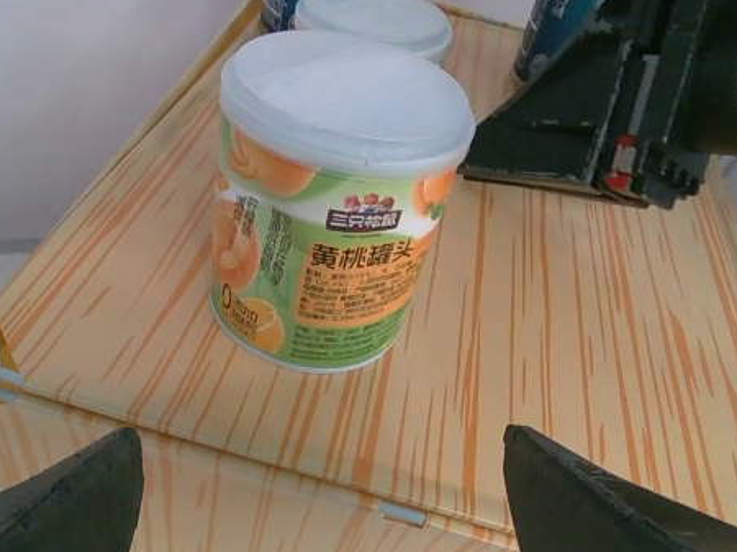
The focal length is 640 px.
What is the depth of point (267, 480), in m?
0.197
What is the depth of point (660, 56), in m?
0.227
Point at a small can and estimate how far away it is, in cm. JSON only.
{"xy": [277, 2], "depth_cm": 37.2}
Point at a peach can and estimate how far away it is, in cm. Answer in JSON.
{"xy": [328, 218], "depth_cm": 17.9}
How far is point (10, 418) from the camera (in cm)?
20.8
